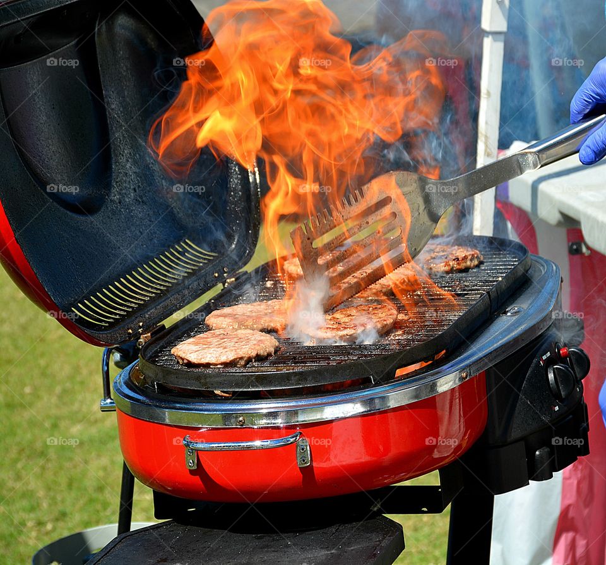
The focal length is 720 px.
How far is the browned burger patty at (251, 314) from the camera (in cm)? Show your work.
Edge pixels: (206, 316), (287, 316)
Real span ~ 28.0 cm
Apparent span = 287 - 206 = 81 px
Distance from the camera = focal length * real span / apparent span = 720 * 28.0 / 81 = 248.9 cm
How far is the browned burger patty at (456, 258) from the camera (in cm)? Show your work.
Edge pixels: (423, 260), (483, 258)
Real span ~ 23.5 cm
Apparent span = sqrt((483 - 423)**2 + (260 - 258)**2) = 60 px
Distance from the camera = focal length * real span / apparent span = 720 * 23.5 / 60 = 282.0 cm
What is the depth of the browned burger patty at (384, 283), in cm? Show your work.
Edge pixels: (354, 297), (416, 272)
Real span ~ 25.1 cm
Apparent span = sqrt((416 - 354)**2 + (297 - 272)**2) = 67 px
Distance from the camera = focal length * real span / apparent span = 720 * 25.1 / 67 = 269.7 cm
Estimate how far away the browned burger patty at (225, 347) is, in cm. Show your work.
Edge pixels: (173, 347), (278, 347)
Real span ~ 31.2 cm
Apparent span = 278 - 173 = 105 px
Distance from the camera = focal length * real span / apparent span = 720 * 31.2 / 105 = 213.9 cm
